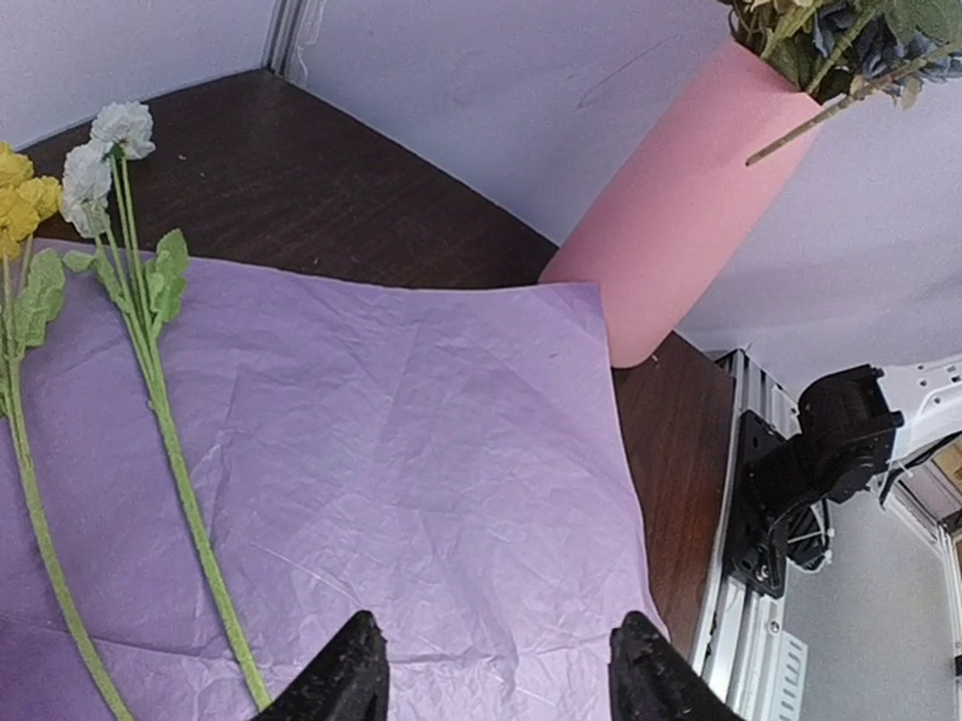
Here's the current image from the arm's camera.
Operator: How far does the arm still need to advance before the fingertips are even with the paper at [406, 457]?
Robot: 7.4 inches
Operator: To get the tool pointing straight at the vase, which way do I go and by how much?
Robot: right by 5.0 inches and up by 2.6 inches
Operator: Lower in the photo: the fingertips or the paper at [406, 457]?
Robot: the fingertips
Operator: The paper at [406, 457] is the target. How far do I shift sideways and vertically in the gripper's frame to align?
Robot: left by 2.2 inches and down by 3.1 inches
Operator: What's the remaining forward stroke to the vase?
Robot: 10.7 inches
